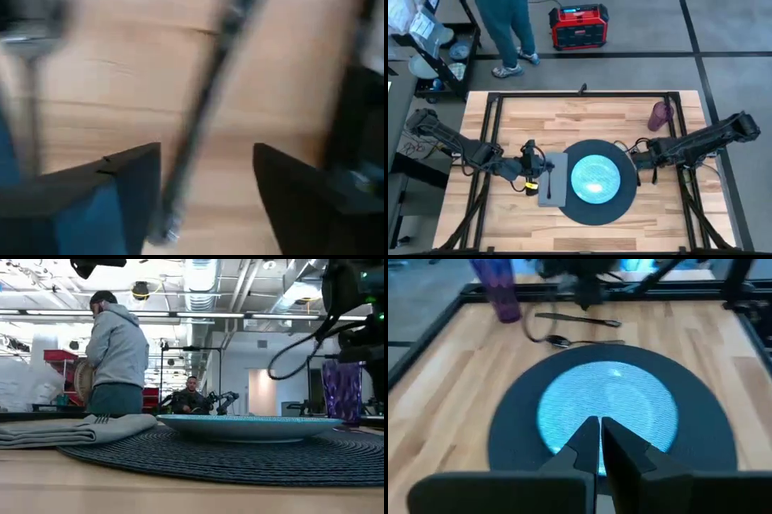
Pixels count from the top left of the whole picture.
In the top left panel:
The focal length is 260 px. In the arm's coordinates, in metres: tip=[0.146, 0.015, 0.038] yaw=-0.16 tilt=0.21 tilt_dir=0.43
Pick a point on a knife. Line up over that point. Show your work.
Knife: at (203, 114)
Spot straight below the gripper: (187, 119)
Offset right in the picture ≈ 0.011 m
Offset up in the picture ≈ 0.003 m
Picture right, in the arm's axes = (cos(yaw), sin(yaw)) = (cos(-0.16), sin(-0.16)) = (0.987, -0.159)
Picture up, in the arm's axes = (-sin(yaw), cos(yaw)) = (0.159, 0.987)
Move = offset right * picture right + offset up * picture up = 0.011 * (0.987, -0.159) + 0.003 * (0.159, 0.987) = (0.011, 0.001) m
New position = tip + move = (0.146, 0.015) + (0.011, 0.001) = (0.157, 0.016) m
Length of the move = sqrt(0.011^2 + 0.001^2) = 0.011 m
Lined up before the move (within 0.02 m)? 0.011 < 0.02, so yes
